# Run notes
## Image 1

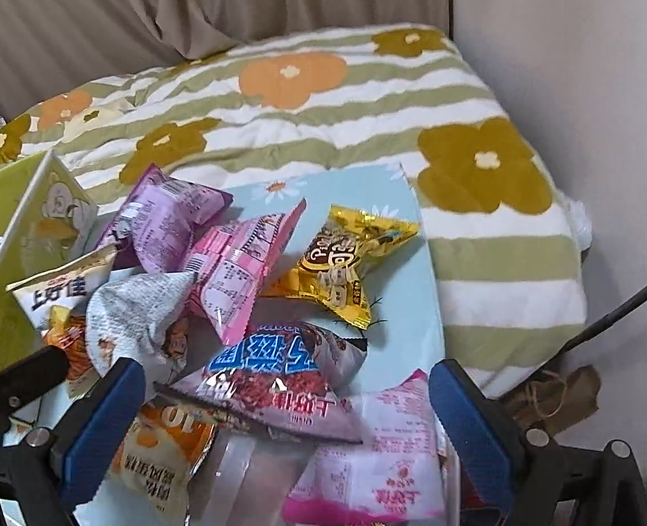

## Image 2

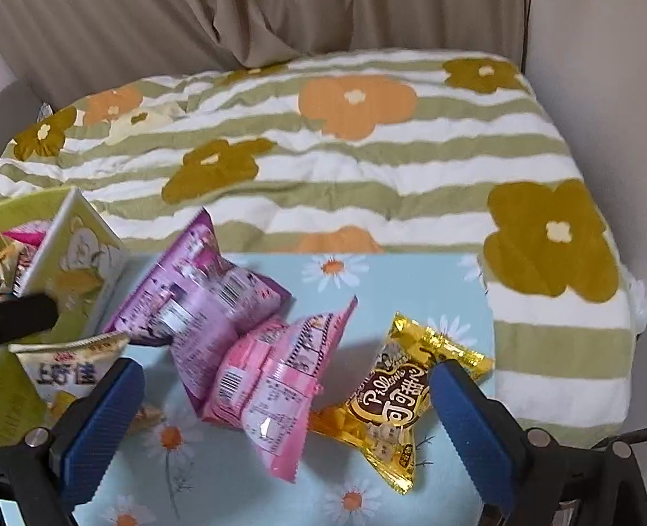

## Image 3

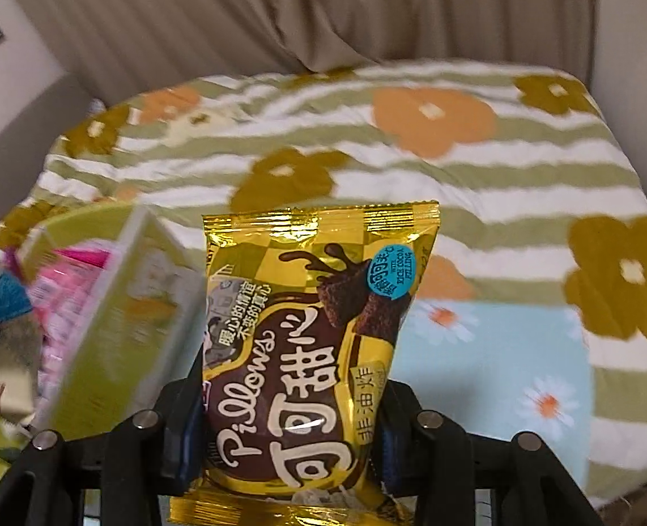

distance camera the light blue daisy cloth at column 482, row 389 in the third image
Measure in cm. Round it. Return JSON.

{"result_cm": 23}

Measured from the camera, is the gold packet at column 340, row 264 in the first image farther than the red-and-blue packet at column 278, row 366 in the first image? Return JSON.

{"result": true}

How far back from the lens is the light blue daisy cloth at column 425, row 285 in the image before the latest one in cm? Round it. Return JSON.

{"result_cm": 28}

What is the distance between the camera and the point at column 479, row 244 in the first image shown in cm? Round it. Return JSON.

{"result_cm": 47}

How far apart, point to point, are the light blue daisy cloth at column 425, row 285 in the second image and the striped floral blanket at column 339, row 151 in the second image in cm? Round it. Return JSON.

{"result_cm": 44}

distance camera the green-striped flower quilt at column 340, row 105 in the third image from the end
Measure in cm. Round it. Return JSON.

{"result_cm": 69}

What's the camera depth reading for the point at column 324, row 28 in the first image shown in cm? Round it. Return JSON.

{"result_cm": 97}

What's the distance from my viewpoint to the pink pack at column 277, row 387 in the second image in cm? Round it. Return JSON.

{"result_cm": 18}

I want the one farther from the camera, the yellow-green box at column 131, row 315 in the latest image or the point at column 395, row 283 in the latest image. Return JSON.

{"result": "yellow-green box at column 131, row 315 in the latest image"}

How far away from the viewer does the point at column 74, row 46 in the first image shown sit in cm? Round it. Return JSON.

{"result_cm": 87}

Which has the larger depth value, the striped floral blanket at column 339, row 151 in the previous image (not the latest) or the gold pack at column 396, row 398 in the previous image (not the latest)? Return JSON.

{"result": "striped floral blanket"}

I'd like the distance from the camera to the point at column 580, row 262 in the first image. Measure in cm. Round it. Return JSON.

{"result_cm": 45}

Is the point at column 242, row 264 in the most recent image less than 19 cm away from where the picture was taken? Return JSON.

{"result": true}

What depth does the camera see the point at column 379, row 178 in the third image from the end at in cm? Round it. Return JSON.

{"result_cm": 34}

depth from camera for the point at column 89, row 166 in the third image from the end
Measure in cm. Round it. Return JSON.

{"result_cm": 75}

